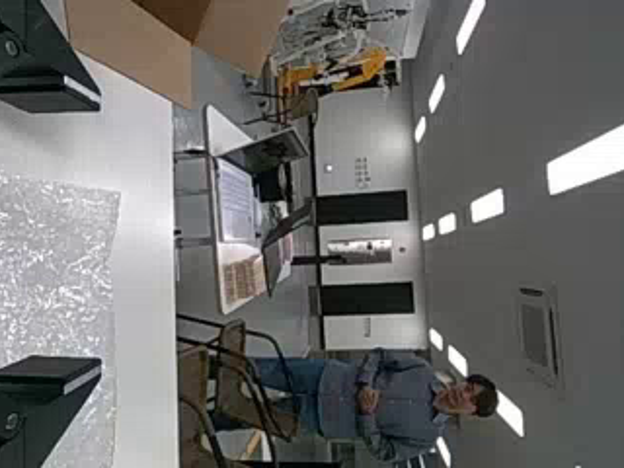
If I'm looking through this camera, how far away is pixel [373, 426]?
2.30 meters.

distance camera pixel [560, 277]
3.53 meters.

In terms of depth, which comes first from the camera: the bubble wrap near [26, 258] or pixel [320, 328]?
The bubble wrap near [26, 258].

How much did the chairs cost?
Can't tell from the photo

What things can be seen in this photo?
A sheet of clear crinkly plastic on a white table, black gripper fingers, brown cardboard, a table with screens and a keyboard, chairs, a standing person, yellow machinery and ceiling lights.

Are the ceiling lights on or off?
On

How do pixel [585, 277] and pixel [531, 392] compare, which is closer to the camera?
Pixel [585, 277].

